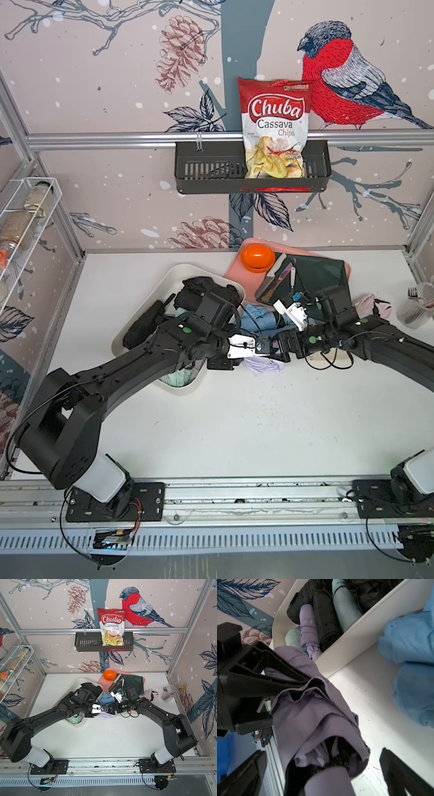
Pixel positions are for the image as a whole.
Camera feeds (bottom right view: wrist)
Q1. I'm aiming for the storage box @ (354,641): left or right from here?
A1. right

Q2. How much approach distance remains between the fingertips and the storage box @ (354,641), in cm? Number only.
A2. 13.7

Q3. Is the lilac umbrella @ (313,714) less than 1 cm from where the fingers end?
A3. No.

